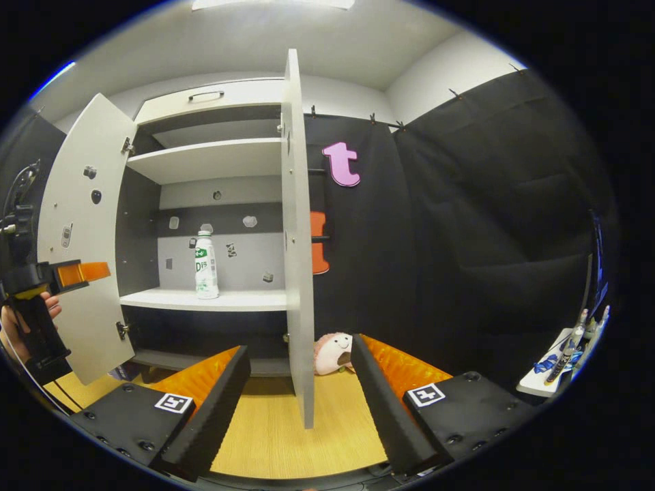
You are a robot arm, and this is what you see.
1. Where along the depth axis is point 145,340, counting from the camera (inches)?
About 19 inches.
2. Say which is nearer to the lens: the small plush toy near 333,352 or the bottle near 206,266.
The bottle.
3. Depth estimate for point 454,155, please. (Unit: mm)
About 869 millimeters.
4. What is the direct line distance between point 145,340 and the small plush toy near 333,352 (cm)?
About 69 centimeters.
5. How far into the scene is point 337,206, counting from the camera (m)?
About 1.03 meters.
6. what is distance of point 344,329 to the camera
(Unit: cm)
About 102 centimeters.
